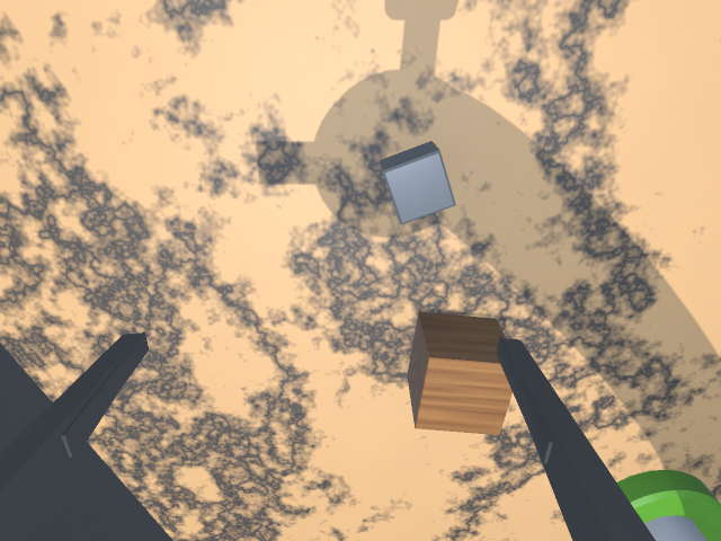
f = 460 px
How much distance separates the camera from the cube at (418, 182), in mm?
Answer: The depth is 212 mm.
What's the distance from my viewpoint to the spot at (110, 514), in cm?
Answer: Maybe 162.3 cm.
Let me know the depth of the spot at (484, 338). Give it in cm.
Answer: 25.2 cm or so.
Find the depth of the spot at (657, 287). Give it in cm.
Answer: 26.6 cm.
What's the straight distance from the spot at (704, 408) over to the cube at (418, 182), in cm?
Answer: Looks like 25.8 cm.
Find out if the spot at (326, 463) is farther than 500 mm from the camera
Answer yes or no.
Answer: No.
